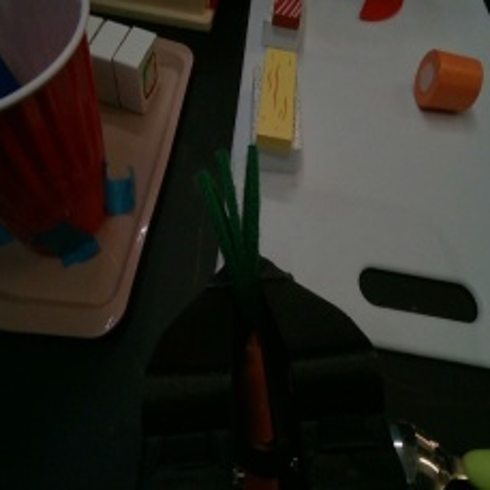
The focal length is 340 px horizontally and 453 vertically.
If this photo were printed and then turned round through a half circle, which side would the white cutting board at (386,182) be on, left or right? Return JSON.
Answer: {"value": "left"}
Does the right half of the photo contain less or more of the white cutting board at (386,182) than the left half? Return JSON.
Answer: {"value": "more"}
